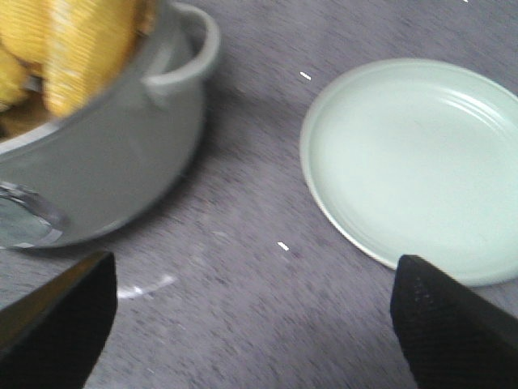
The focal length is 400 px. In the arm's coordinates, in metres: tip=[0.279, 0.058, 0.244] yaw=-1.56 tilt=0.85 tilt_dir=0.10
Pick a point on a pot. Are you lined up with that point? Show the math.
Pot: pixel (89, 169)
Going straight down, the gripper lands at: (281, 346)
Gap right in the picture ≈ -0.112 m
Gap up in the picture ≈ 0.092 m
Picture right, in the arm's axes = (cos(yaw), sin(yaw)) = (cos(-1.56), sin(-1.56)) = (0.011, -1.000)
Picture up, in the arm's axes = (-sin(yaw), cos(yaw)) = (1.000, 0.011)
Move = gap right × picture right + gap up × picture up = -0.112 × (0.011, -1.000) + 0.092 × (1.000, 0.011) = (0.091, 0.113) m
Goal = tip + move = (0.279, 0.058) + (0.091, 0.113) = (0.370, 0.171) m
Distance to move = √(0.091² + 0.113²) = 0.145 m
Lined up (within 0.02 m)? 0.145 ≥ 0.02, so no
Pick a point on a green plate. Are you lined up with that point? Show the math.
Green plate: pixel (409, 141)
Going straight down, the gripper lands at: (281, 346)
Gap right in the picture ≈ 0.114 m
Gap up in the picture ≈ 0.166 m
Picture right, in the arm's axes = (cos(yaw), sin(yaw)) = (cos(-1.56), sin(-1.56)) = (0.011, -1.000)
Picture up, in the arm's axes = (-sin(yaw), cos(yaw)) = (1.000, 0.011)
Move = gap right × picture right + gap up × picture up = 0.114 × (0.011, -1.000) + 0.166 × (1.000, 0.011) = (0.167, -0.112) m
Goal = tip + move = (0.279, 0.058) + (0.167, -0.112) = (0.446, -0.054) m
Distance to move = √(0.167² + (-0.112)²) = 0.201 m
Lined up (within 0.02 m)? 0.201 ≥ 0.02, so no
